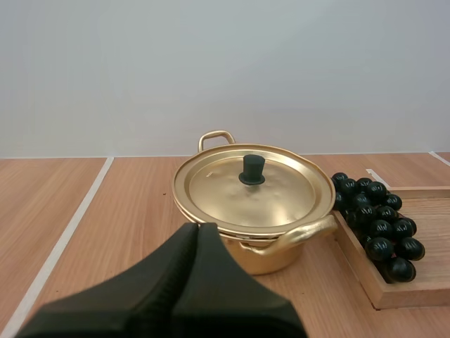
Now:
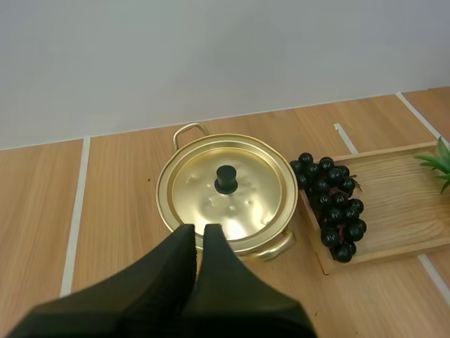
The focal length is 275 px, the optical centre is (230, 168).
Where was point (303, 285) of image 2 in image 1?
[346, 318]
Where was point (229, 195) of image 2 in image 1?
[255, 186]
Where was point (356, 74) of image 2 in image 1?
[385, 124]
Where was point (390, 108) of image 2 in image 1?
[425, 162]
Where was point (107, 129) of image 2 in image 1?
[133, 151]
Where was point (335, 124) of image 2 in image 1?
[368, 169]
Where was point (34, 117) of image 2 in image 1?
[68, 125]
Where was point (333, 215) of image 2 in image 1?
[380, 228]
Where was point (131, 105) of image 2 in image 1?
[161, 126]
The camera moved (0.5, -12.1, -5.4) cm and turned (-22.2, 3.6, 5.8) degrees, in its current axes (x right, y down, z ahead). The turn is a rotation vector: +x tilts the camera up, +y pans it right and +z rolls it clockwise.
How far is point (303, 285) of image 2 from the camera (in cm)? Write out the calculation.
In image 1: (346, 318)
Lens distortion: small
Corrected for the turn = (346, 318) rotated by (22.2, -3.6, -5.8) degrees = (322, 188)
Parallax in y = 188 - 285 = -97 px
Pixels from centre = 188 - 168 = 20 px
Depth = (focal length * move down - pixels from centre * move ahead) / parallax = (275 * (-12.1) - 20 * (-5.4)) / (-97) = (-3327.5 - (-108)) / (-97) = -3219.5 / (-97) = 33.2 cm
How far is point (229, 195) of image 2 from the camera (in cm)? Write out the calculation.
In image 1: (255, 186)
Lens distortion: small
Corrected for the turn = (255, 186) rotated by (22.2, -3.6, -5.8) degrees = (234, 75)
Parallax in y = 75 - 195 = -120 px
Pixels from centre = 75 - 168 = -93 px
Depth = (focal length * move down - pixels from centre * move ahead) / parallax = (275 * (-12.1) - (-93) * (-5.4)) / (-120) = (-3327.5 - 502.2) / (-120) = -3829.7 / (-120) = 31.9 cm
